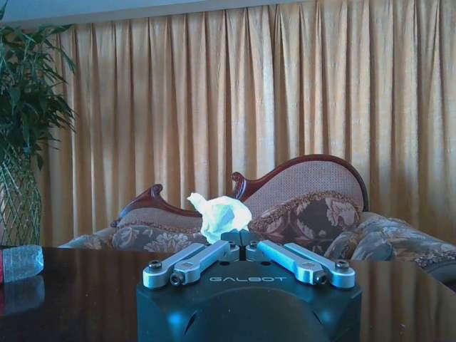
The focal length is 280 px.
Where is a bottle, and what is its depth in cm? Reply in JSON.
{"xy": [21, 261], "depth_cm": 52.4}
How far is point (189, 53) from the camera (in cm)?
242.2
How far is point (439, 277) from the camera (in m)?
0.864
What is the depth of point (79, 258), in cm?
64.9
